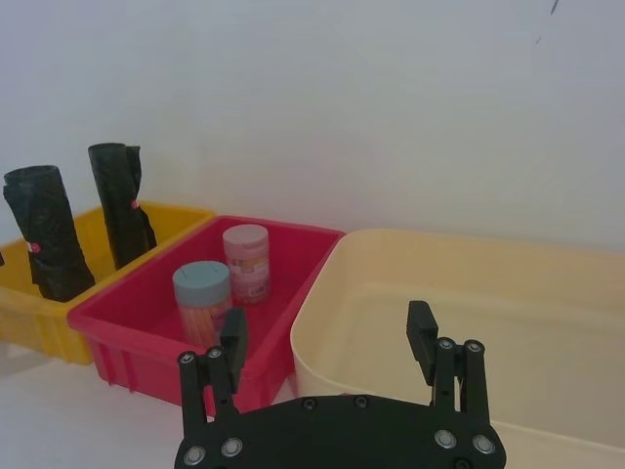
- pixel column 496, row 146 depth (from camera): 42 cm.
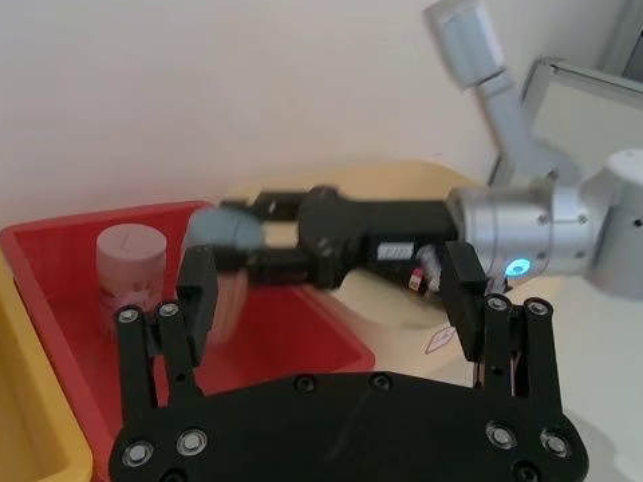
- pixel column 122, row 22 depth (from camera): 42 cm.
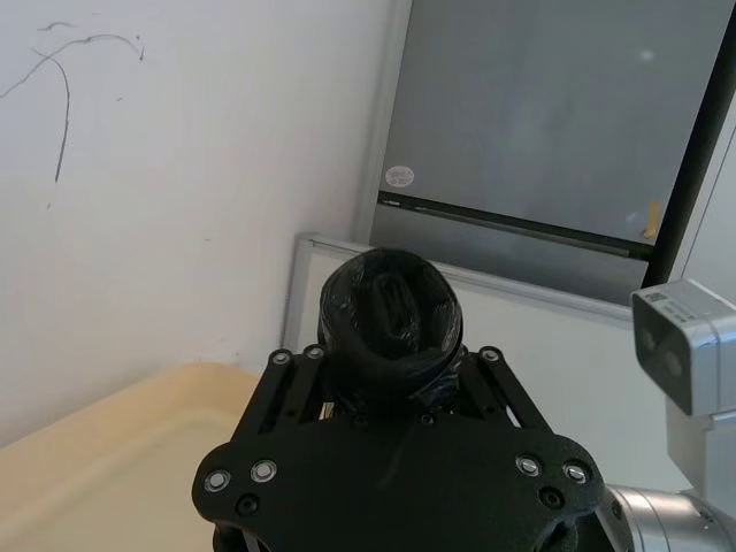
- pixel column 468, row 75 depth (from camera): 101 cm.
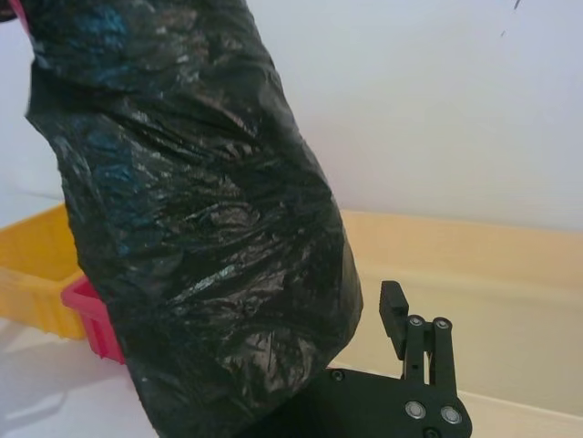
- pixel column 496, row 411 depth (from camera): 20 cm.
